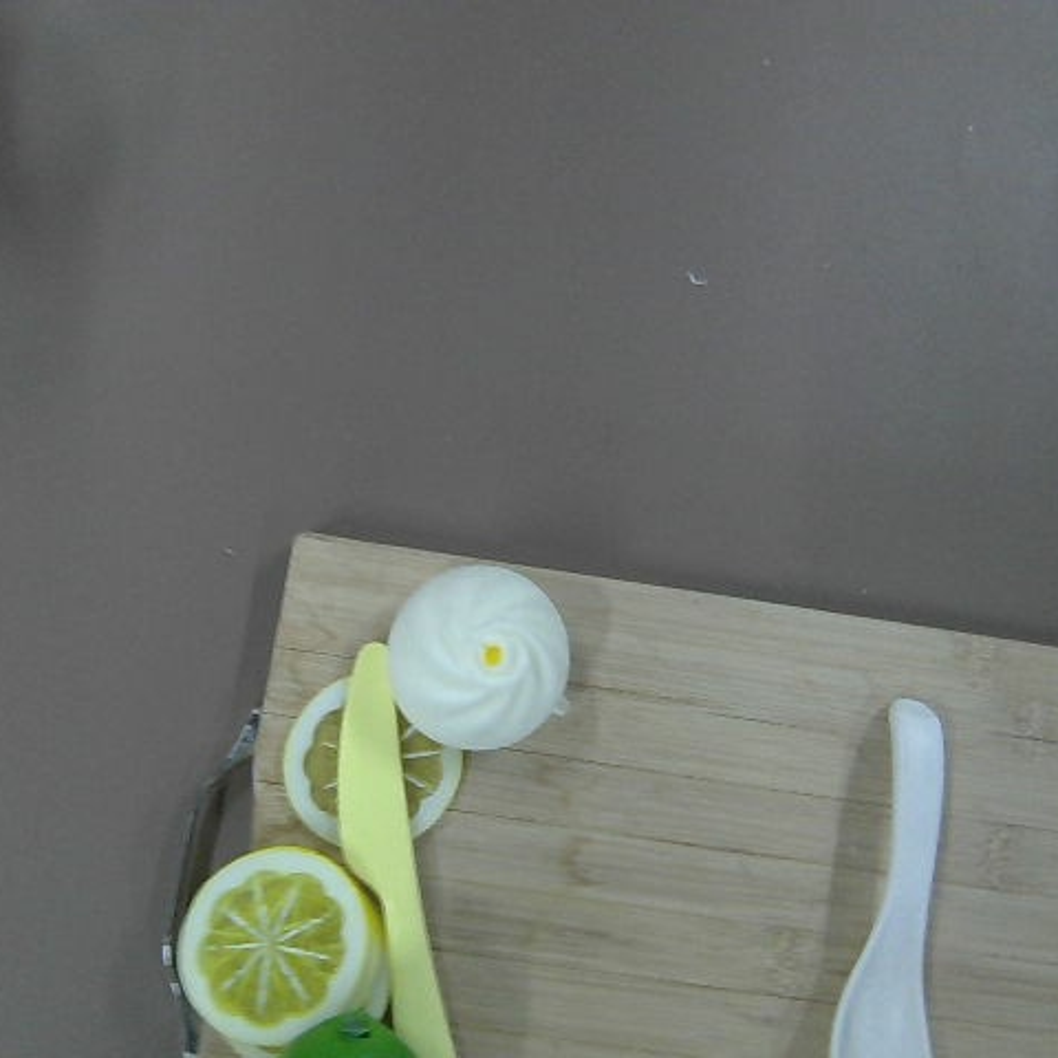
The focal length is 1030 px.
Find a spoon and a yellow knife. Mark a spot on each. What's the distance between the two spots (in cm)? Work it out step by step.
Spoon: at (880, 1015), depth: about 33.4 cm
Yellow knife: at (378, 838), depth: about 32.9 cm
Offset in the image plane: about 17.4 cm
Depth offset = 33.4 - 32.9 = 0.5 cm
Total distance = sqrt(offset in the image plane^2 + depth offset^2) = sqrt(17.4^2 + 0.5^2) = 17.4 cm
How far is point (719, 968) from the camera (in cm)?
34.2
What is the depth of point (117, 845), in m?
0.347
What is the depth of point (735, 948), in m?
0.343
